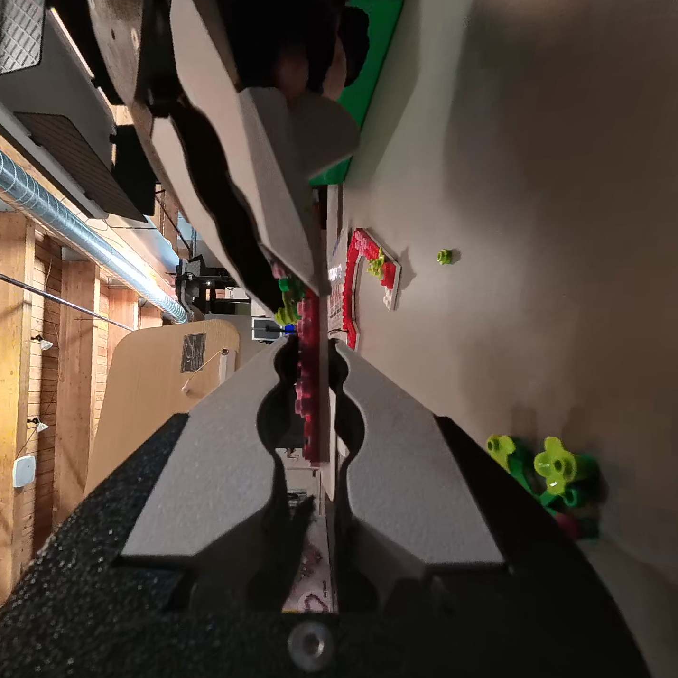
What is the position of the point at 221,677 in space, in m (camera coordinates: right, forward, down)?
(-0.014, 0.041, 0.041)

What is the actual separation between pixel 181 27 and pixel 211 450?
5.25 inches

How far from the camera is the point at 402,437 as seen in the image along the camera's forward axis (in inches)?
3.47

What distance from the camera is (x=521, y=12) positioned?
155 millimetres

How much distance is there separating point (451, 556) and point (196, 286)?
1.867m

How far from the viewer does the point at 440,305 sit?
0.206 m

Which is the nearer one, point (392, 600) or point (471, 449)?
point (392, 600)

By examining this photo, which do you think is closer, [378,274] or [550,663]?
[550,663]

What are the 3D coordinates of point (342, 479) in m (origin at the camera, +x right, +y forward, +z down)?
(0.001, 0.075, 0.029)

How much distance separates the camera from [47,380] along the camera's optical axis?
157.38 inches

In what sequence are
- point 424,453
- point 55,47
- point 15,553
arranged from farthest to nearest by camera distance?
point 15,553 > point 55,47 > point 424,453

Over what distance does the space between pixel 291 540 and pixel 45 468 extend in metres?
4.887

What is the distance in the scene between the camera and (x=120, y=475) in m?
0.072

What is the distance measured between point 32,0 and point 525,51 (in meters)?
0.542

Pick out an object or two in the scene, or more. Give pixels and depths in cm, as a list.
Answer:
- strip (308, 388): 12.7 cm

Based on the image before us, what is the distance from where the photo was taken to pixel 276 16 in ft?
0.426

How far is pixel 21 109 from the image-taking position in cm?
46.0

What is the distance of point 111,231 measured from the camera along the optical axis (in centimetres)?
438.7
